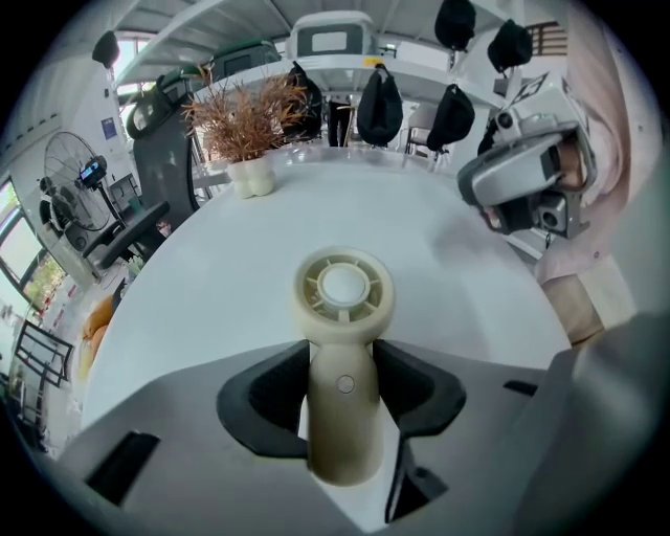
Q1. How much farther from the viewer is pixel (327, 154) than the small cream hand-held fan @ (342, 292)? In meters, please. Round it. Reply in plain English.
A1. Depth-wise, pixel (327, 154) exceeds the small cream hand-held fan @ (342, 292) by 0.58 m.

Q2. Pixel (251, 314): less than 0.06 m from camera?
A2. No

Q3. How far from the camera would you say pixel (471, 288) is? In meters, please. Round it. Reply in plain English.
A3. Along the camera's viewing axis, pixel (471, 288) is 0.14 m out.

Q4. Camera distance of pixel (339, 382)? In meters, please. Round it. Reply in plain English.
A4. From the lens, pixel (339, 382) is about 0.07 m away.

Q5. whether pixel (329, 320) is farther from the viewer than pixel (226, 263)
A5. No

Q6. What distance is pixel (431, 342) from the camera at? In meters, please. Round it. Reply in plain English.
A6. The camera depth at pixel (431, 342) is 0.11 m.

